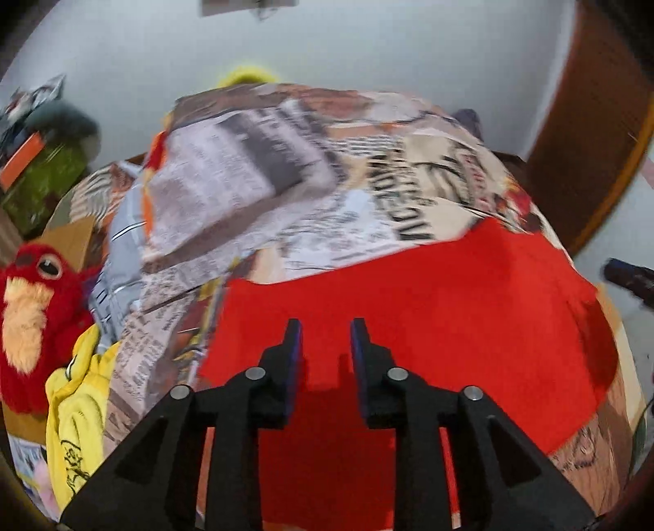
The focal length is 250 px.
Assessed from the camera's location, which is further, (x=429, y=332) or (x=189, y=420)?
(x=429, y=332)

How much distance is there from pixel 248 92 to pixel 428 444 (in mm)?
508

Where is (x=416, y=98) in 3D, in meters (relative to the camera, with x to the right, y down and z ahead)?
(0.222, -0.410, 0.497)

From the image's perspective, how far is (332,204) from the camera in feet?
1.151

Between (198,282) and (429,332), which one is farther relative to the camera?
(198,282)

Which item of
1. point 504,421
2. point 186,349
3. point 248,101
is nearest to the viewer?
point 504,421

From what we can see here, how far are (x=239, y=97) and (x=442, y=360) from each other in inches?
18.76

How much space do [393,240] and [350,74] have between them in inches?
43.95

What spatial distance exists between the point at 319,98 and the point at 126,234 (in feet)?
1.415

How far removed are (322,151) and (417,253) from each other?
0.231 metres

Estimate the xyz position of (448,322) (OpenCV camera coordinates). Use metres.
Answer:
(0.109, 0.052, 0.205)

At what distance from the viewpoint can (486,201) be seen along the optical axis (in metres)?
0.380

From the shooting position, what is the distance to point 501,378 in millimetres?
166

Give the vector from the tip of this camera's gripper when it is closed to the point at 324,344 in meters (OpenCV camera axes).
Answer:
(-0.002, 0.032, 0.074)

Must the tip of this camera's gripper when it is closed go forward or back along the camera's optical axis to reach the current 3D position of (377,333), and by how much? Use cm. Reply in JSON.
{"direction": "forward", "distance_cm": 7.6}

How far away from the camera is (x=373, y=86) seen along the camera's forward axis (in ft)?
3.351

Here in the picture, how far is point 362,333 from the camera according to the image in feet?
0.350

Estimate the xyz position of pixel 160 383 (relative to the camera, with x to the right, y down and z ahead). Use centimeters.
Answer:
(-18.7, 13.4, 21.5)

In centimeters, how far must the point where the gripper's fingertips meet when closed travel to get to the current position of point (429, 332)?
11.6

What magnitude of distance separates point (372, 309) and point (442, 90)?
1461 mm

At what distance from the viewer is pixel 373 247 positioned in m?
0.268

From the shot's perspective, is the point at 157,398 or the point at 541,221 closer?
the point at 157,398

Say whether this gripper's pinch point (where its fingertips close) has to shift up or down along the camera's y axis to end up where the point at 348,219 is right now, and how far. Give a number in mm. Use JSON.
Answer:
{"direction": "up", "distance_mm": 91}

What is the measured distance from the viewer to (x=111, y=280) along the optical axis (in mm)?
251

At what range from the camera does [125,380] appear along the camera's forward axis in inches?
7.63

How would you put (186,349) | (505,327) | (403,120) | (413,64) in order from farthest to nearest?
(413,64), (403,120), (186,349), (505,327)

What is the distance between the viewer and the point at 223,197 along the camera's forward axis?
28.8cm
